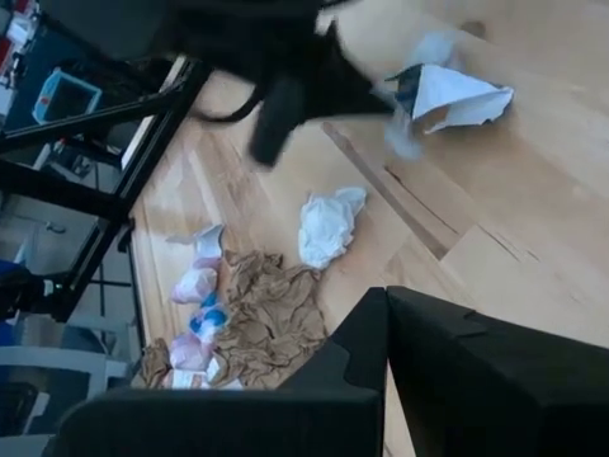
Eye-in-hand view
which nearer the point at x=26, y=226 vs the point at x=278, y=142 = the point at x=278, y=142
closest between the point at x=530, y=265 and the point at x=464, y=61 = the point at x=530, y=265
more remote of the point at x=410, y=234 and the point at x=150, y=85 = the point at x=150, y=85
